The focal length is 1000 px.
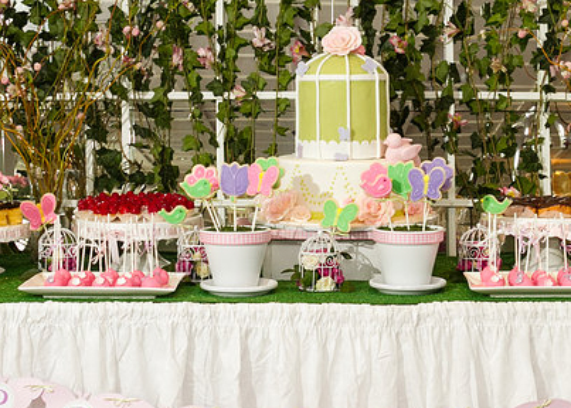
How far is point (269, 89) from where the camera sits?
364 centimetres

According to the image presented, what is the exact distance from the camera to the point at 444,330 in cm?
241

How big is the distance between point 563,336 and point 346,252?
0.73m

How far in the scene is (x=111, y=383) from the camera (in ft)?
8.09

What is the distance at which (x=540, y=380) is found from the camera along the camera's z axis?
7.92ft

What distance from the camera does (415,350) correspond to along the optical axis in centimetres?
241

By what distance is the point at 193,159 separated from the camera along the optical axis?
354cm

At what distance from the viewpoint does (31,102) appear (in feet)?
11.6

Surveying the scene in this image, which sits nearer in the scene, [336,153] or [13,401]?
[13,401]

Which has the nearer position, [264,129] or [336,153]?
[336,153]

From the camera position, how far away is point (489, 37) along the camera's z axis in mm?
3420

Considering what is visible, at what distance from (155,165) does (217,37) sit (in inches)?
19.6

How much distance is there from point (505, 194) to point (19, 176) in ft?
5.27

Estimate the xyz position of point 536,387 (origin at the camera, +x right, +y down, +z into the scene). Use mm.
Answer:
(606, 443, 2384)

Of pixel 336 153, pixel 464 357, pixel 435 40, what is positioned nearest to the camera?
pixel 464 357

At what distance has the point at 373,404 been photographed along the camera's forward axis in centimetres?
239

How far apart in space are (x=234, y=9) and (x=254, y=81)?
0.85ft

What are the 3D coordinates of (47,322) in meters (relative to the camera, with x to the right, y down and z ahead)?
(-0.59, 0.29, 2.49)

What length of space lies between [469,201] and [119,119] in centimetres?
127

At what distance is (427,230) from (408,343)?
355mm

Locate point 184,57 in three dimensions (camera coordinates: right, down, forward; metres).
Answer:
(-0.35, -0.51, 3.49)

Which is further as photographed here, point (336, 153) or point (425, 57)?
point (425, 57)

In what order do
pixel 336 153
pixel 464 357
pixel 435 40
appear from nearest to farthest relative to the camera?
pixel 464 357 < pixel 336 153 < pixel 435 40
